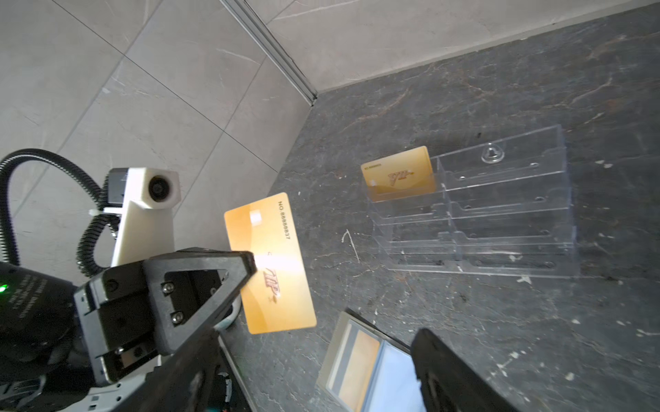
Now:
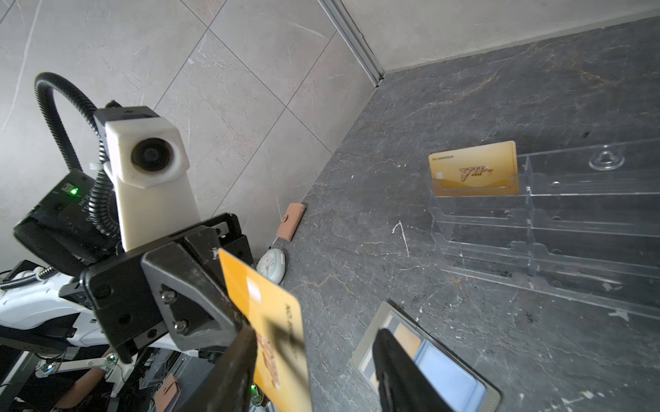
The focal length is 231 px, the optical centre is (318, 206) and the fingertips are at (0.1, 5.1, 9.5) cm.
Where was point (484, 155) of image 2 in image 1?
[405, 160]
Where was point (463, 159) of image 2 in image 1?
[389, 166]
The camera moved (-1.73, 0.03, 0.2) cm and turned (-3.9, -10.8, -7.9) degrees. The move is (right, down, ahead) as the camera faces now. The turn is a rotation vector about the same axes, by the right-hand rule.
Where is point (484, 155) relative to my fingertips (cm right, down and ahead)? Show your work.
Same point in image 1: (405, 160)
Lens distortion: small, but non-square pixels can throw off triangulation
Depth by eye ≈ 25.7 cm
Right of the camera ≈ 18.5 cm
Down from the camera ≈ -5.4 cm
Offset = (right, down, depth) - fingertips = (18.5, -5.4, 25.7) - (0.1, 5.1, 9.5) = (18.4, -10.5, 16.2) cm
Would closing now pinch that exact spot? no
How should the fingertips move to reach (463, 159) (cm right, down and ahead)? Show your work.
Same point in image 1: (389, 166)
Lens distortion: small, but non-square pixels can throw off triangulation
Depth by eye ≈ 27.5 cm
Right of the camera ≈ 17.4 cm
Down from the camera ≈ -5.2 cm
Offset = (right, down, depth) - fingertips = (17.4, -5.2, 27.5) - (0.1, 5.1, 9.5) = (17.3, -10.3, 18.0) cm
Would closing now pinch that exact spot? no
